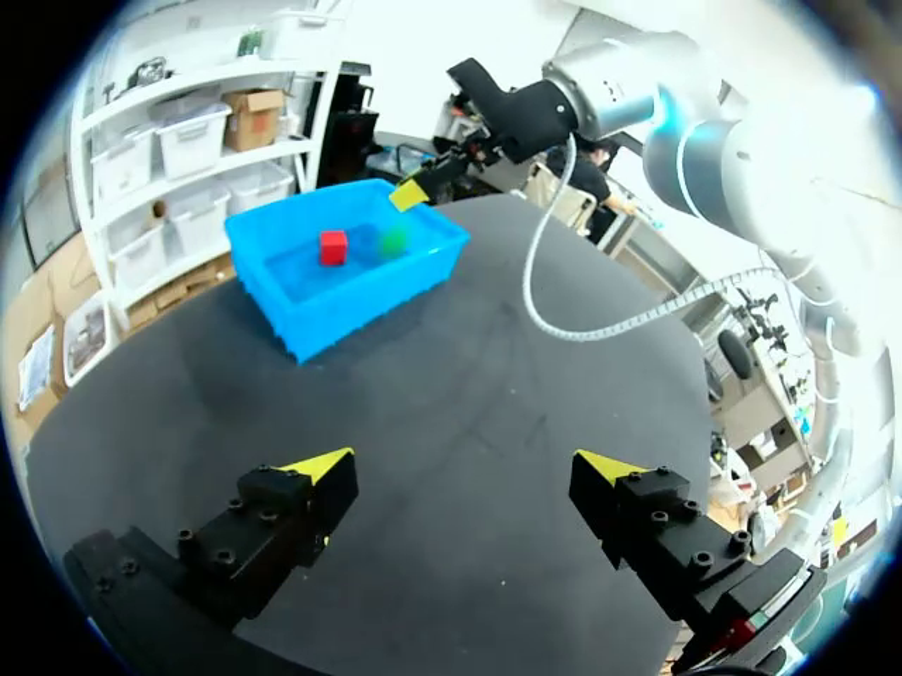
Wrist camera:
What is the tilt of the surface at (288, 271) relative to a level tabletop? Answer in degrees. approx. 2 degrees
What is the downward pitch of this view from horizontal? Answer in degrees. approx. 45 degrees
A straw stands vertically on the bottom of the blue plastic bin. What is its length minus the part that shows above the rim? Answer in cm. approx. 6.9 centimeters
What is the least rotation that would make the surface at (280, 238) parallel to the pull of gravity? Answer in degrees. approx. 4 degrees
